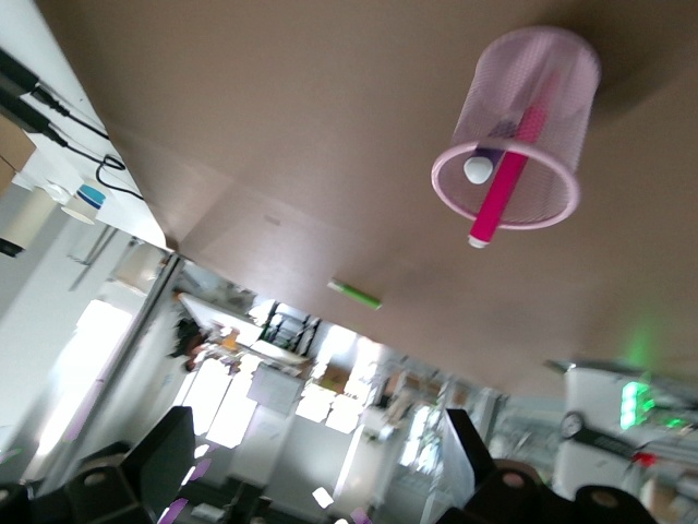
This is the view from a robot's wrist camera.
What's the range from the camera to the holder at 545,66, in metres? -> 0.258 m
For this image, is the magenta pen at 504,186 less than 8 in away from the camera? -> no
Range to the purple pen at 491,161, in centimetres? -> 23.9 cm
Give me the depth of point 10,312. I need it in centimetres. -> 217.4 cm
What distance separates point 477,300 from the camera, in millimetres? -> 723 mm
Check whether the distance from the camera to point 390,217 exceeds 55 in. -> no
